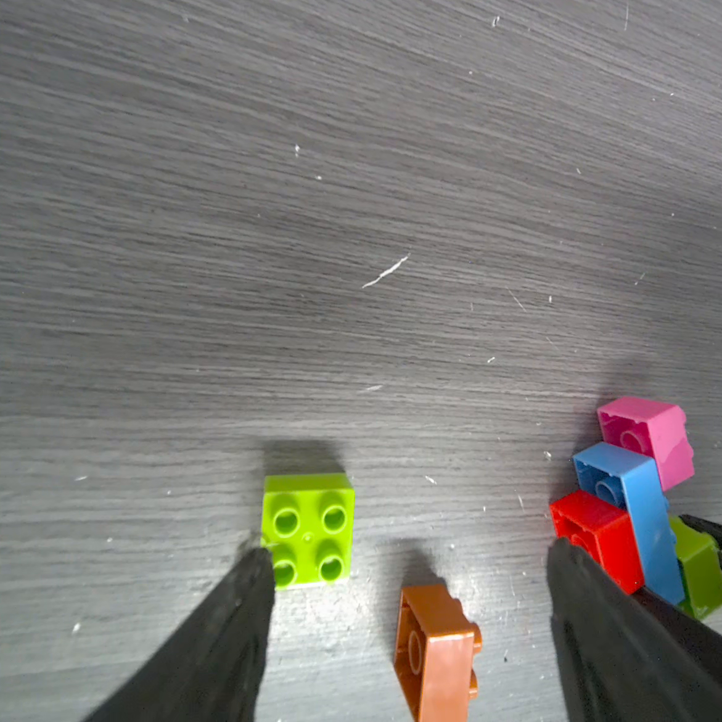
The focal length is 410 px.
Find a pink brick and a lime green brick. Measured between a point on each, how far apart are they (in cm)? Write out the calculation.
Pink brick: pixel (640, 425), depth ≈ 18.3 cm
Lime green brick: pixel (307, 520), depth ≈ 14.0 cm
Offset in the image plane ≈ 13.9 cm
Depth offset = 18.3 - 14.0 = 4.3 cm
Straight-line distance = √(offset in the image plane² + depth offset²) = √(13.9² + 4.3²) = 14.5 cm
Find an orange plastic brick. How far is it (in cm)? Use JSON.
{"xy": [439, 638], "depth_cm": 14.3}
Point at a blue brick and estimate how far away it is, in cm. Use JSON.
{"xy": [615, 473], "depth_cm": 17.6}
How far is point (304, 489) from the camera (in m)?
0.141
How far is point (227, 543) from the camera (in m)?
0.152
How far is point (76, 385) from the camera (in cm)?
13.8
